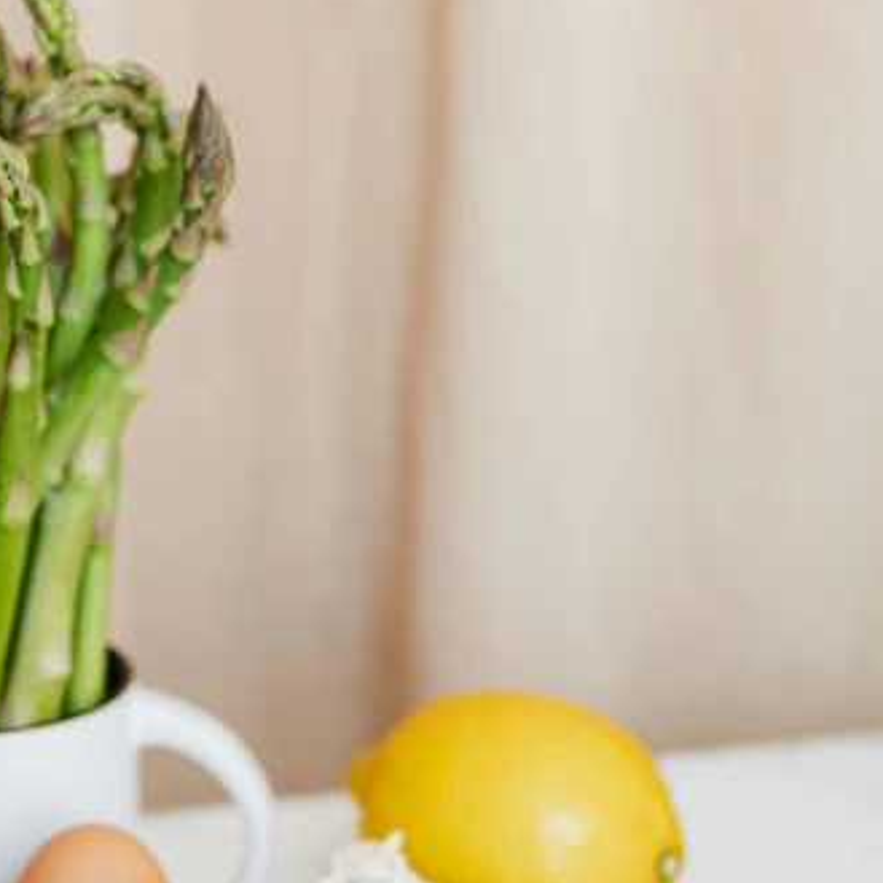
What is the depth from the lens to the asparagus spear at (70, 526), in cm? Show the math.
Opposite edges: (114, 378), (27, 726)
True size across the view ≈ 13.8 cm
Size in pixels = √((114 − 27)² + (726 − 378)²) = 359 px
Focal length ≈ 2200 px
Distance = focal length × true size / size in pixels = 2200 × 13.8 / 359 = 84.6 cm
